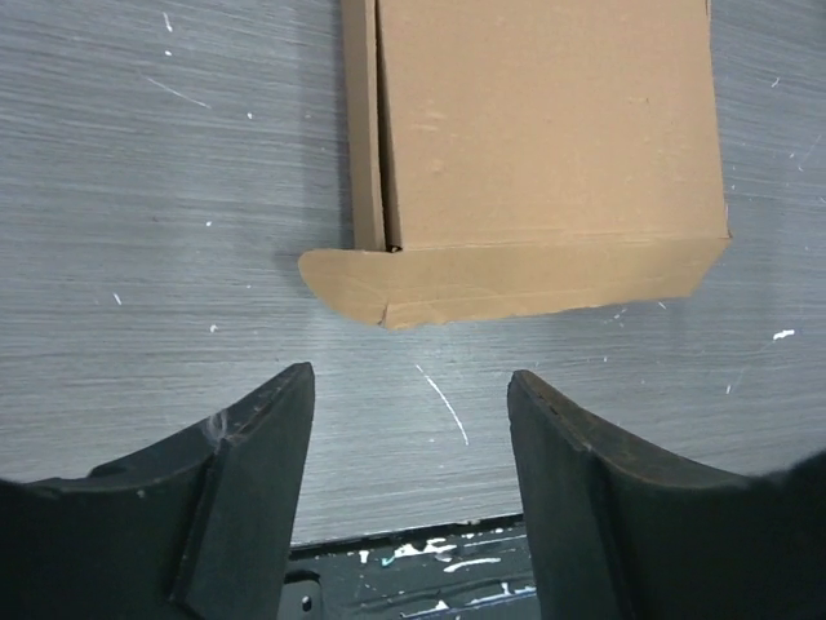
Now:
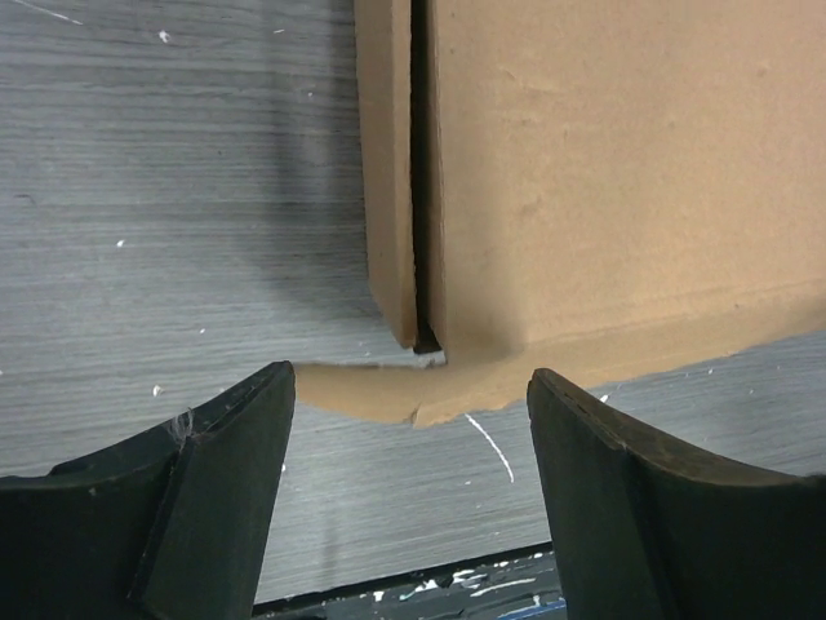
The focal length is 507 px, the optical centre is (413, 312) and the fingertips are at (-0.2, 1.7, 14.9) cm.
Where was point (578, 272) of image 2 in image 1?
[475, 209]
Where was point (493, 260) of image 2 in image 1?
[423, 198]
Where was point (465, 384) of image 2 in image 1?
[415, 283]
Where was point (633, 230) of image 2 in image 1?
[508, 186]
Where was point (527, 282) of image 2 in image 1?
[444, 212]
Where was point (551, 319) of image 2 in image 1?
[459, 235]
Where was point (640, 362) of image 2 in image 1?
[530, 298]
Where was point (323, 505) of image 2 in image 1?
[319, 447]
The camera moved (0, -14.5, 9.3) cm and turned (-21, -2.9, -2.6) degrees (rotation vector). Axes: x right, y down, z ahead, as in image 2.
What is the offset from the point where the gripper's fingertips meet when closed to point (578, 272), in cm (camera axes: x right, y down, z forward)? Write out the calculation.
Same point in image 1: (475, 209)
Lens distortion: small
Without the rotation = (475, 209) rotated by (21, 2.9, 2.6) degrees = (524, -8)
Disparity in y = -8 - 272 = -280 px
Pixels from centre = -8 - 312 = -320 px
Depth = (focal length * move down - pixels from centre * move ahead) / disparity = (507 * (-14.5) - (-320) * 9.3) / (-280) = (-7351.5 - (-2976)) / (-280) = -4375.5 / (-280) = 15.6 cm
Right of the camera = (x - centre x) * depth / focal length = (578 - 413) * 15.6 / 507 = 5.1 cm
Down from the camera = (y - centre y) * depth / focal length = (272 - 312) * 15.6 / 507 = -1.2 cm
From the fingertips = (right, down, depth) - fingertips = (5.1, -1.2, 15.6) - (-0.2, 1.7, 14.9) = (5.3, -2.9, 0.7) cm
Between the fingers? no
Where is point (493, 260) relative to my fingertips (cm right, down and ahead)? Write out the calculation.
Same point in image 1: (423, 198)
Lens distortion: small
Without the rotation = (423, 198) rotated by (21, 2.9, 2.6) degrees = (464, -25)
Disparity in y = -25 - 260 = -285 px
Pixels from centre = -25 - 312 = -337 px
Depth = (focal length * move down - pixels from centre * move ahead) / disparity = (507 * (-14.5) - (-337) * 9.3) / (-285) = (-7351.5 - (-3134.1)) / (-285) = -4217.4 / (-285) = 14.8 cm
Right of the camera = (x - centre x) * depth / focal length = (493 - 413) * 14.8 / 507 = 2.3 cm
Down from the camera = (y - centre y) * depth / focal length = (260 - 312) * 14.8 / 507 = -1.5 cm
From the fingertips = (right, down, depth) - fingertips = (2.3, -1.5, 14.8) - (-0.2, 1.7, 14.9) = (2.5, -3.2, -0.1) cm
Between the fingers? no
